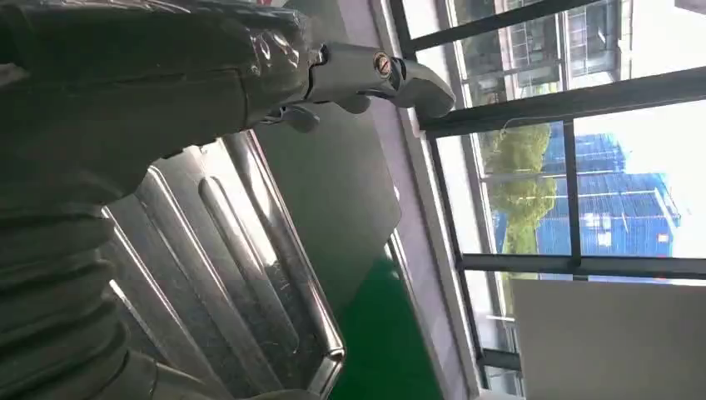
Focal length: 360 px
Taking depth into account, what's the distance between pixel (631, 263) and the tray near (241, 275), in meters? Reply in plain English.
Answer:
Measured in 3D, the distance from pixel (631, 263) to the tray near (241, 275) is 2.702 m.
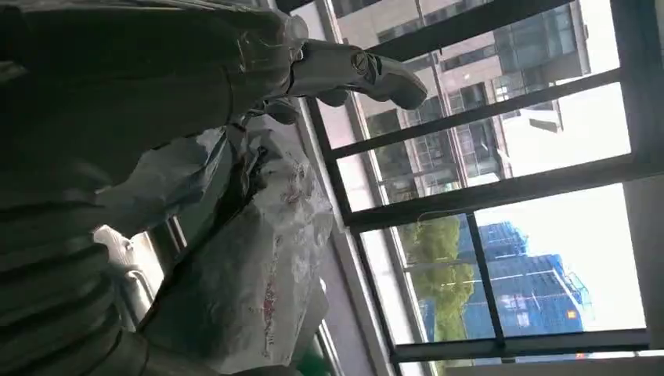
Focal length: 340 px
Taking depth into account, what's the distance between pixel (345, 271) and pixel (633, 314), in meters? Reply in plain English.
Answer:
Measured in 3D, the distance from pixel (345, 271) to pixel (633, 314) is 1.848 m.
